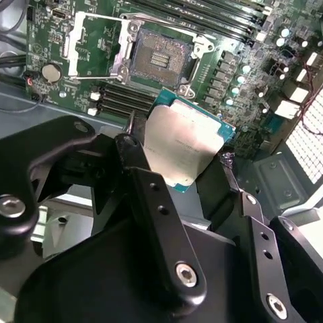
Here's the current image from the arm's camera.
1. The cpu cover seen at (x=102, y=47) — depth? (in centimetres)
Approximately 28.5 centimetres
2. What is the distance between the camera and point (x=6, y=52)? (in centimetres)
Approximately 30.6 centimetres
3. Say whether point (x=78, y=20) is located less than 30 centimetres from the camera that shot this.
Yes
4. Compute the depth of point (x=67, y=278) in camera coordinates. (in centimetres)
Approximately 5.7 centimetres
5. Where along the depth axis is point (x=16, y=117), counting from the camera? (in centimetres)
Approximately 28.6 centimetres
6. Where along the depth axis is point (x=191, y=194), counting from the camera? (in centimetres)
Approximately 27.6 centimetres
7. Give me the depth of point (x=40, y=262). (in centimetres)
Approximately 6.3 centimetres
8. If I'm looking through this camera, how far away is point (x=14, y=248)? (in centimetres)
Approximately 6.0 centimetres
